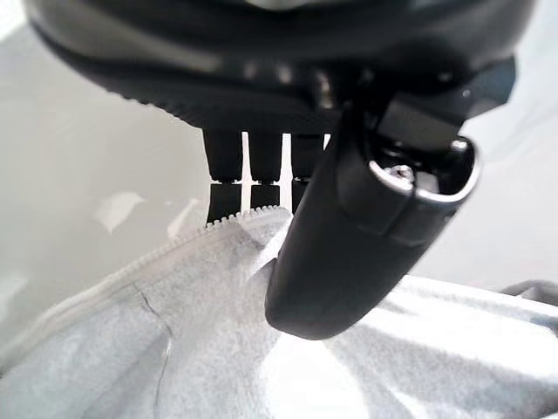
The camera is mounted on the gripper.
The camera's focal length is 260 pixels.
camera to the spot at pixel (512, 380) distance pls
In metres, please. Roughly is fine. Somewhere near 0.12 m.
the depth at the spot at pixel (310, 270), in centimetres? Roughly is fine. Estimated at 6 cm.
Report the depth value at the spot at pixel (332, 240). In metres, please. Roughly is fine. 0.06 m, roughly.
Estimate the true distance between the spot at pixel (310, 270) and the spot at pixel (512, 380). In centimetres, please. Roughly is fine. Somewhere around 13 cm.
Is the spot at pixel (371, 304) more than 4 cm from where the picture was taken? yes
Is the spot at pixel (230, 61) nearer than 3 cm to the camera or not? no
